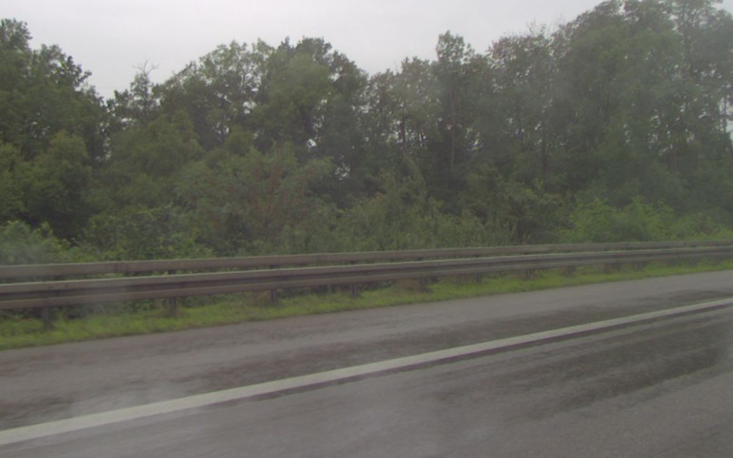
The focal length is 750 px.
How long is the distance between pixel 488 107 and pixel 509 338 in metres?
68.0

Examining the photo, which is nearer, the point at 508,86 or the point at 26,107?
the point at 26,107

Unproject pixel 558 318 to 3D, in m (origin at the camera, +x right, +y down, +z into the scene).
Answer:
(2.80, 1.28, 11.85)

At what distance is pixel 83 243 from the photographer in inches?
540

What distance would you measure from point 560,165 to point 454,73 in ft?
52.5

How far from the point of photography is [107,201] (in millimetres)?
47058

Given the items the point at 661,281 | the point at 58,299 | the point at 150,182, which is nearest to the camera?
the point at 58,299

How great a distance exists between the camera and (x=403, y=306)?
1257cm

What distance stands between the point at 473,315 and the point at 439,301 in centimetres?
186

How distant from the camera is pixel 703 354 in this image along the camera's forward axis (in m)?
8.87

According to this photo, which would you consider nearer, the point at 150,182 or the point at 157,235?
the point at 157,235

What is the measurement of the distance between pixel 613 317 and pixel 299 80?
6595 centimetres

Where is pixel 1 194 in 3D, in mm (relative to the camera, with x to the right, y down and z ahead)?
(-22060, -1947, 42677)

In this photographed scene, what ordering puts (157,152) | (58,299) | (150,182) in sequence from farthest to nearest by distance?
(157,152), (150,182), (58,299)

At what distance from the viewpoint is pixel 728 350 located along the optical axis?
9180mm

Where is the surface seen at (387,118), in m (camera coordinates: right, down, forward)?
(1.74, -10.02, 71.52)

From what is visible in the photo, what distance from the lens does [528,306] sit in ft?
43.1

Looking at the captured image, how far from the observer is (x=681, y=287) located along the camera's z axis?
17436mm

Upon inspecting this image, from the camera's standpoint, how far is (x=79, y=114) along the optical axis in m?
61.3

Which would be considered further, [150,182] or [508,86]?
[508,86]

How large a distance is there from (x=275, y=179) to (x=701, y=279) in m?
10.6

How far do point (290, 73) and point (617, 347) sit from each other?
71575 mm

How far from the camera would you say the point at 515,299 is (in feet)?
47.5
